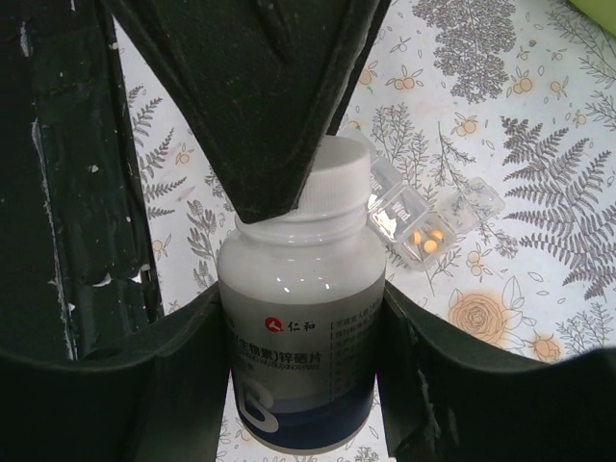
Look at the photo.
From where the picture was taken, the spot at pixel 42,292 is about 295 mm away.
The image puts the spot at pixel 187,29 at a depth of 66 mm.
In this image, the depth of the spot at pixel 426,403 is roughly 77 mm.
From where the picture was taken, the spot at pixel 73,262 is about 299 mm away.
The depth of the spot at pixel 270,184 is 80 mm.
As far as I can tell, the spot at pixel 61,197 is 305 mm from the camera.
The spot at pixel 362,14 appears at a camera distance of 61 mm.
